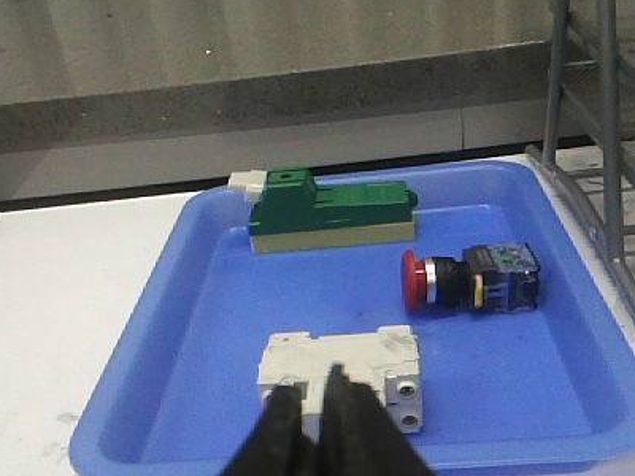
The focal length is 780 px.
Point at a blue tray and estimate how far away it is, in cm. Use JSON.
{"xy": [534, 392], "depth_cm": 39.0}
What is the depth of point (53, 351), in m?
0.485
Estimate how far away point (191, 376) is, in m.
0.436
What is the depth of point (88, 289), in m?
0.553
